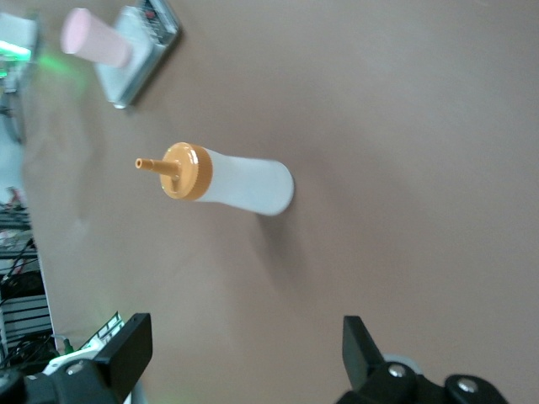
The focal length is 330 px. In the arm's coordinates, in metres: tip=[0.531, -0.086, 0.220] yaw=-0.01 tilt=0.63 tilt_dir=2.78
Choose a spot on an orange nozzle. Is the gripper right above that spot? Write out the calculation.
Orange nozzle: pixel (169, 168)
Spot straight below the gripper: (374, 273)
Offset right in the image ≈ -0.129 m
Offset up in the image ≈ 0.102 m
Image right, in the arm's axes = (cos(yaw), sin(yaw)) = (cos(-0.01), sin(-0.01)) = (1.000, -0.010)
Image up, in the arm's axes = (-sin(yaw), cos(yaw)) = (0.010, 1.000)
Move = offset right · image right + offset up · image up = -0.129 · (1.000, -0.010) + 0.102 · (0.010, 1.000) = (-0.128, 0.103) m
Target = tip + move = (0.531, -0.086) + (-0.128, 0.103) = (0.403, 0.017) m
Distance to move = √((-0.128)² + 0.103²) = 0.164 m
Lined up (within 0.02 m)? 0.164 ≥ 0.02, so no
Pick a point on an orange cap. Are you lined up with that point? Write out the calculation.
Orange cap: pixel (186, 168)
Spot straight below the gripper: (374, 273)
Offset right in the image ≈ -0.116 m
Offset up in the image ≈ 0.102 m
Image right, in the arm's axes = (cos(yaw), sin(yaw)) = (cos(-0.01), sin(-0.01)) = (1.000, -0.010)
Image up, in the arm's axes = (-sin(yaw), cos(yaw)) = (0.010, 1.000)
Move = offset right · image right + offset up · image up = -0.116 · (1.000, -0.010) + 0.102 · (0.010, 1.000) = (-0.115, 0.103) m
Target = tip + move = (0.531, -0.086) + (-0.115, 0.103) = (0.416, 0.017) m
Distance to move = √((-0.115)² + 0.103²) = 0.154 m
Lined up (within 0.02 m)? 0.154 ≥ 0.02, so no
